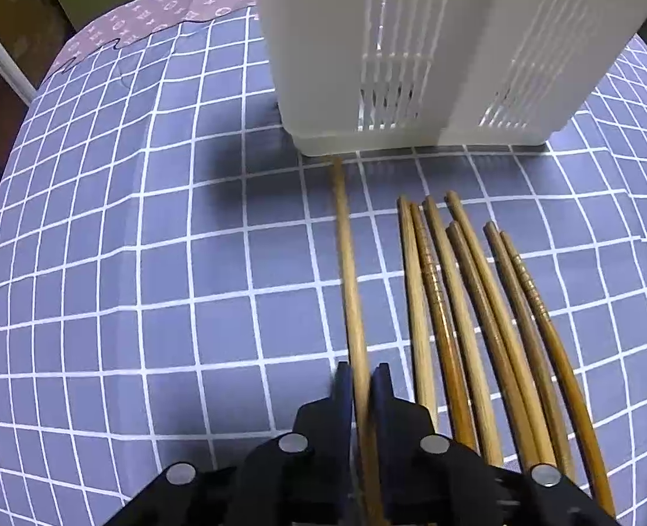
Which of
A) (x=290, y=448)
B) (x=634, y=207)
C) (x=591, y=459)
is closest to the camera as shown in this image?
(x=290, y=448)

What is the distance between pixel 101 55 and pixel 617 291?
1.240 feet

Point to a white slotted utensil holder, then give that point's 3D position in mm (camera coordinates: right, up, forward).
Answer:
[440, 23], at (33, 74, 87)

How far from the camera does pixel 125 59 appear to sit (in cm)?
20.3

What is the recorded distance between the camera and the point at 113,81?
0.196m

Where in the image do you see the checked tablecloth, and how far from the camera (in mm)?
(132,256), 149 mm

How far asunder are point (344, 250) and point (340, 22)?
0.281 ft

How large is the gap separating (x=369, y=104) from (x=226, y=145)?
75mm

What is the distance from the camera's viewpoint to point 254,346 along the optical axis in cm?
13.3

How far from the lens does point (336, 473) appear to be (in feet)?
0.222

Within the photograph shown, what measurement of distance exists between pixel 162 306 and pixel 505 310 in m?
0.141

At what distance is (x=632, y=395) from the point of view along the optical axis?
4.40 inches

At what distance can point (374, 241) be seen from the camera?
0.471 feet

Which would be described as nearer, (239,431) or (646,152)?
(239,431)

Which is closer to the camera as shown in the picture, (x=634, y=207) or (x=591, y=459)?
(x=591, y=459)

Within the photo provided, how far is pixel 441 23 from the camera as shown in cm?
8.7

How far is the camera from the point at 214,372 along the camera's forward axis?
0.130m

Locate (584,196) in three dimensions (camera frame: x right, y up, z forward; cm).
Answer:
(13.1, 3.7, 14.5)

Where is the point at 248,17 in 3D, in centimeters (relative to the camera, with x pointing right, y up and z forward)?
(-5.7, 17.2, 20.5)
